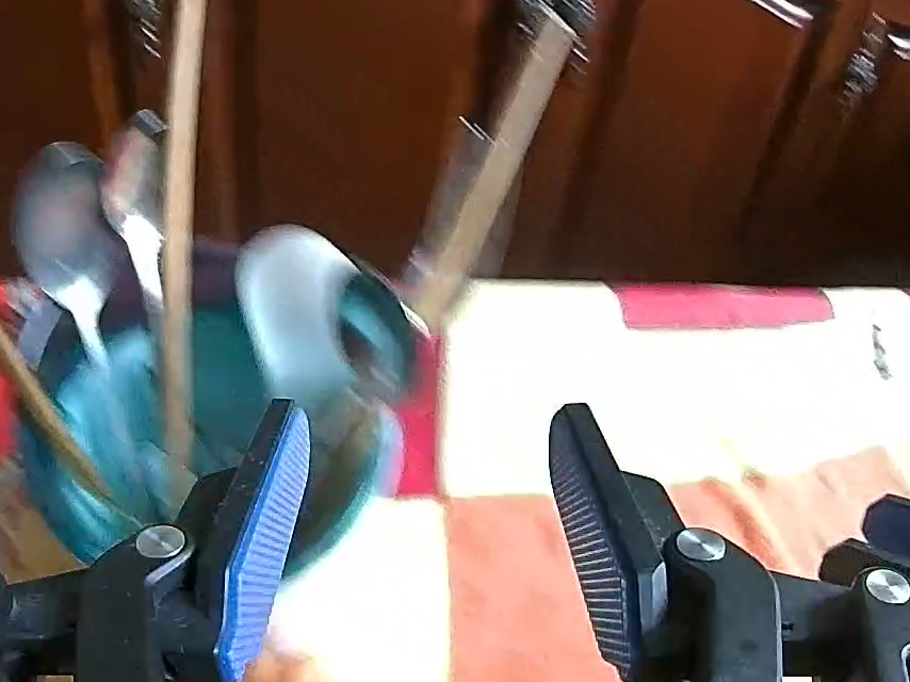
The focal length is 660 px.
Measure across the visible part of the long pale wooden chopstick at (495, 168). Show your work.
Actual size ≈ 8.7 cm
Edge pixels: (425, 323), (563, 21)
Size in pixels = √((563 - 425)² + (323 - 21)²) = 332 px
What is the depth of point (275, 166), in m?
0.731
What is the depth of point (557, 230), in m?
0.822
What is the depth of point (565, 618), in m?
0.262
